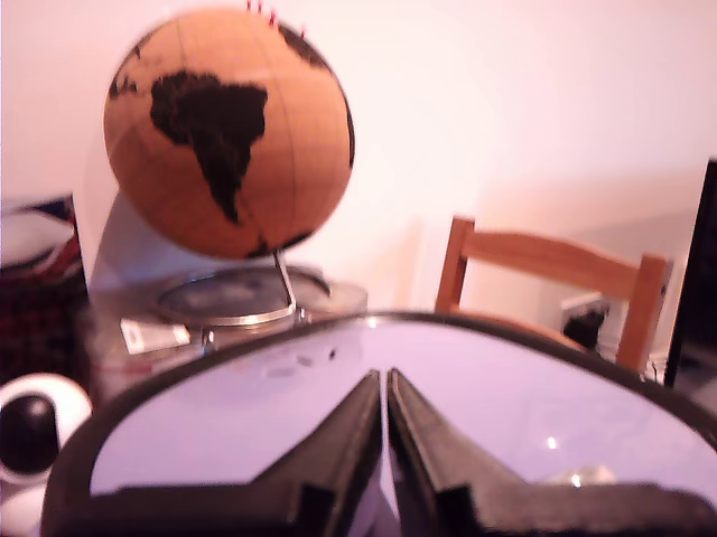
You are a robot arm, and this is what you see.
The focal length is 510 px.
**camera to the point at (635, 314) distance pls
Report lengths in m.**
It's 0.592 m away.

**Is the point at (269, 110) further away from the camera than the point at (15, 44)? Answer yes or no.**
no

**Of the point at (467, 84) and the point at (510, 251), is the latter farther from the camera? Answer yes or no.**
no

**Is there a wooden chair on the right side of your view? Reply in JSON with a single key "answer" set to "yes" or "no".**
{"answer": "yes"}

**What's the distance to the globe at (230, 128) from the camera position? Report lengths in m.**
Maybe 0.433 m.

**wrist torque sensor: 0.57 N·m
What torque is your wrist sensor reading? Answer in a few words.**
0.57 N·m

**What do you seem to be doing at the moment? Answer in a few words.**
no clear task; gripper holds nothing

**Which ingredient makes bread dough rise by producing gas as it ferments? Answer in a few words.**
yeast

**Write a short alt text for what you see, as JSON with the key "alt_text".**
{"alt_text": "View past dark gripper fingers towards a cork-coloured globe and part of a wooden chair against a pale wall"}

